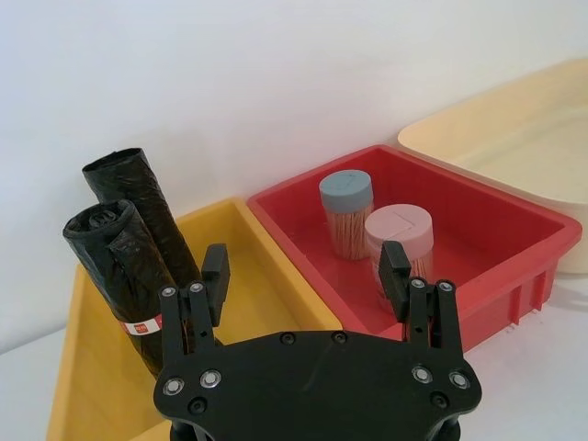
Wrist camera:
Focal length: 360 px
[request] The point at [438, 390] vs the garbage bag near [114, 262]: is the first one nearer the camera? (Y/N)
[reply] Y
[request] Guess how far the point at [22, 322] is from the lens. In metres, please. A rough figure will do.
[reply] Maybe 0.40 metres.
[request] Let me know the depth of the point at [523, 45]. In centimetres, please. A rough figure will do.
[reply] Roughly 50 centimetres from the viewpoint.
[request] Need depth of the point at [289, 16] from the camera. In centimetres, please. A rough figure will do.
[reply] The camera is 36 centimetres from the point at [289, 16].
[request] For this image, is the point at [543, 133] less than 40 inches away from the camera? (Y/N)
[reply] Y
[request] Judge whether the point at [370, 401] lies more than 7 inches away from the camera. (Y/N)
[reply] N
